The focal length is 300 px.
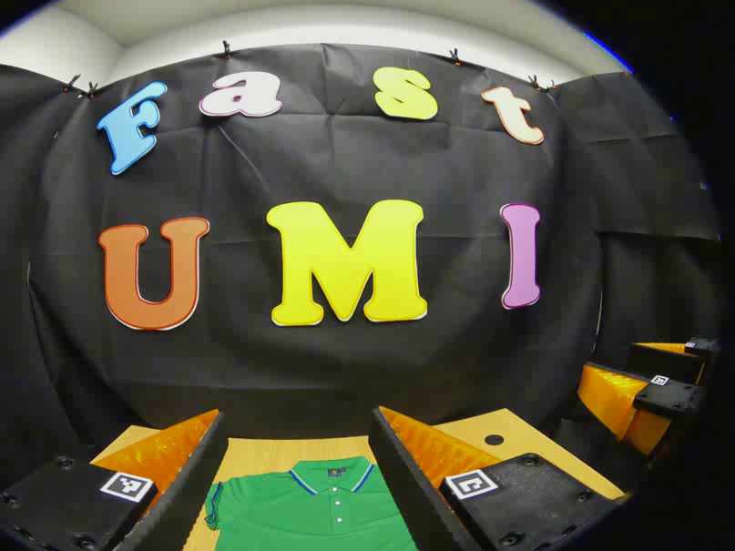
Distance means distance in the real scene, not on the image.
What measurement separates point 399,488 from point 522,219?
0.754 meters

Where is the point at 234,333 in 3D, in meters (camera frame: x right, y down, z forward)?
(-0.275, 0.138, 0.549)

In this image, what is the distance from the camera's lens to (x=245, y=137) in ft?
1.919

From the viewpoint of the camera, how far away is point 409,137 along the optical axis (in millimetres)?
691

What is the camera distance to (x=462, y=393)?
0.660 meters

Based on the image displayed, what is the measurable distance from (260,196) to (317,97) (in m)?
0.377

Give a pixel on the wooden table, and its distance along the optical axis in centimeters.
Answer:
(506, 424), 60.7 centimeters

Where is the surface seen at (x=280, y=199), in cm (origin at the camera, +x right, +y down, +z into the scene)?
(-18.2, -19.0, 59.2)

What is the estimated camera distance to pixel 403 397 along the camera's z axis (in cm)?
63.5

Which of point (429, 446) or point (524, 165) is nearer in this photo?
point (429, 446)

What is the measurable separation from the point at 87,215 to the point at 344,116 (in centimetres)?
72.1

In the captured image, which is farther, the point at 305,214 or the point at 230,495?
the point at 305,214

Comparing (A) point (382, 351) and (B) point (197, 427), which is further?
(A) point (382, 351)

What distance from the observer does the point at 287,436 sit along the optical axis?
577mm

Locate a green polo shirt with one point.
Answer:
(315,546)

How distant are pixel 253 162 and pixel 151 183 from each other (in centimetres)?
26.0

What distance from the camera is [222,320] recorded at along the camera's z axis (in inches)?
21.51

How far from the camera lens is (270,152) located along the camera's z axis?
23.47 inches

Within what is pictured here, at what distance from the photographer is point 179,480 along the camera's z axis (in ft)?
0.190
